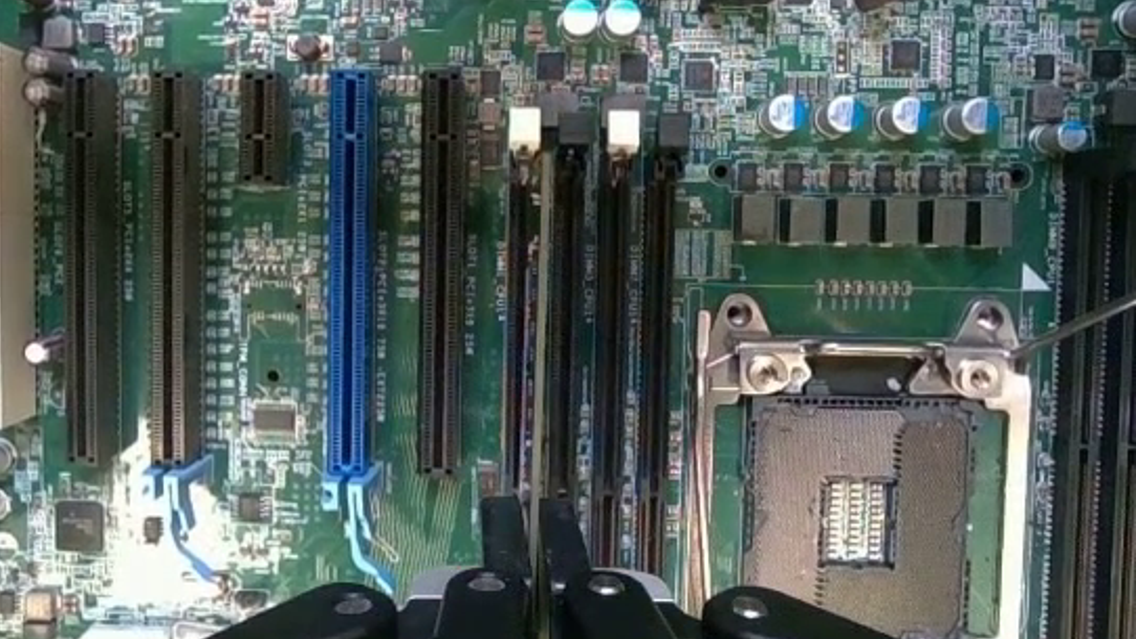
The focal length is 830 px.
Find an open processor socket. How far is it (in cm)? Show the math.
Pixel: (856, 495)
Edges: (697, 487), (1028, 490)
Apparent size = √((1028 − 697)² + (490 − 487)²) = 331 px
Actual size ≈ 7.5 cm
Distance = focal length × actual size / apparent size = 830 × 7.5 / 331 = 18.8 cm
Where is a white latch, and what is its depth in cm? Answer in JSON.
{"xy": [522, 133], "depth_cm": 17.1}
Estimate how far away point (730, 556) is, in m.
0.189
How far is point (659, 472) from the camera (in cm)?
18.8
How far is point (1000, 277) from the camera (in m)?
0.184
